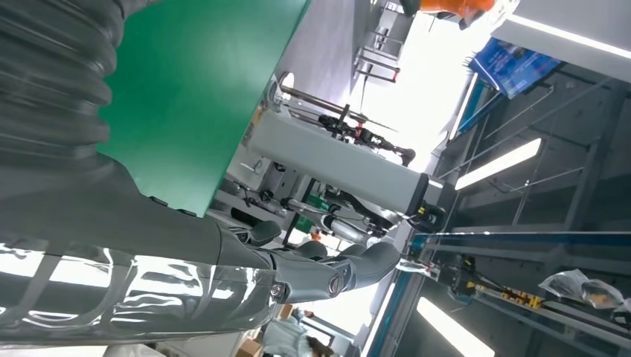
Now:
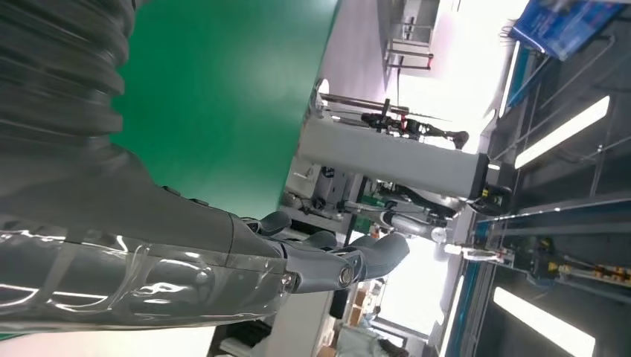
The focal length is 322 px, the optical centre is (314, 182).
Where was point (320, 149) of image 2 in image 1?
[272, 143]
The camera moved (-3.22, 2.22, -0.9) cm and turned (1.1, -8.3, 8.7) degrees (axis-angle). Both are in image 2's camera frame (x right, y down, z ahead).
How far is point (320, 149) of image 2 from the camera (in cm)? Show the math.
In image 1: (272, 143)
Lens distortion: small
Without the rotation = (272, 143) rotated by (-1.1, 8.3, -8.7) degrees = (314, 153)
Shift in x = 314 - 320 = -6 px, too small to triangulate
Depth by eye: about 153.2 cm
